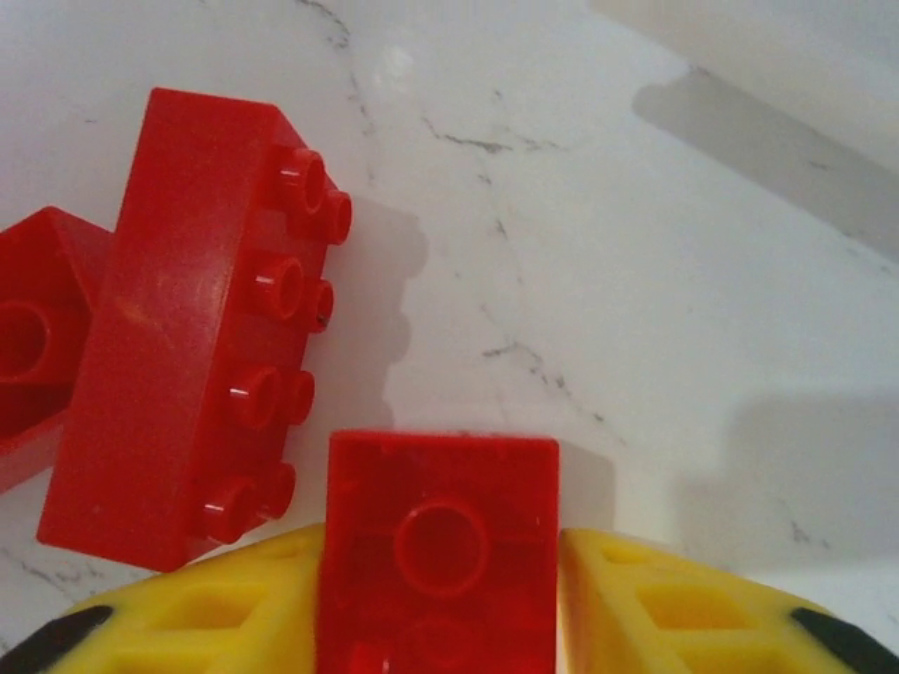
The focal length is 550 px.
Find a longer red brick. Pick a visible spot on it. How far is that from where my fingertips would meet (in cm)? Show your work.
Where the fingertips would meet: at (452, 554), depth ≈ 9.3 cm
Longer red brick: at (183, 379), depth ≈ 7.1 cm
Ahead = object depth - fingertip depth = 7.1 - 9.3 = -2.2 cm
Right of the fingertips ≈ -3.5 cm
Down from the fingertips ≈ -3.1 cm
Straight-line distance = √(ahead² + right² + down²) = √((-2.2)² + (-3.5)² + (-3.1)²) = 5.2 cm
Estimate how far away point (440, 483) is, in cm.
7.9
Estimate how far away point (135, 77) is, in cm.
11.2
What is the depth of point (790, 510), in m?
0.092
